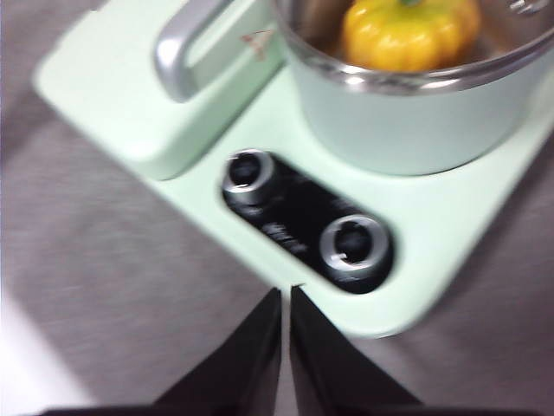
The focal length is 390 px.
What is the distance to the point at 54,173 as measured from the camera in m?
0.392

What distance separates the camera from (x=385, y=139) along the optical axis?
0.217 metres

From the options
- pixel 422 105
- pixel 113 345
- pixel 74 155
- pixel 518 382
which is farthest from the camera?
pixel 74 155

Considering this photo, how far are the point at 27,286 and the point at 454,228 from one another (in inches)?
13.75

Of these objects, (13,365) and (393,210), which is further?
(13,365)

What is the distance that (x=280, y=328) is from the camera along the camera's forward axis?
0.108 meters

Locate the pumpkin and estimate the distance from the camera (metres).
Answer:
(409, 33), 0.230 metres

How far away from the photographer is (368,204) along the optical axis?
245 mm

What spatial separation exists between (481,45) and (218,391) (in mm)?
266

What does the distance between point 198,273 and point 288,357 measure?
97 mm

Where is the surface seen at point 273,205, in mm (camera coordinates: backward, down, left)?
(-257, -1, 7)

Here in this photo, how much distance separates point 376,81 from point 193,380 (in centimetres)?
15.2

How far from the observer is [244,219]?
0.259 meters

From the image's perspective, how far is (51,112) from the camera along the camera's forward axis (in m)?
0.431

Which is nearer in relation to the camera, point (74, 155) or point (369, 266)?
point (369, 266)

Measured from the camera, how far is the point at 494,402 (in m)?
0.235

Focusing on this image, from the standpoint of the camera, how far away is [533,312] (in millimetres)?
250

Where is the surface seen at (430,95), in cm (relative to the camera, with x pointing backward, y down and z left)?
(-18.0, -5.1, -6.7)
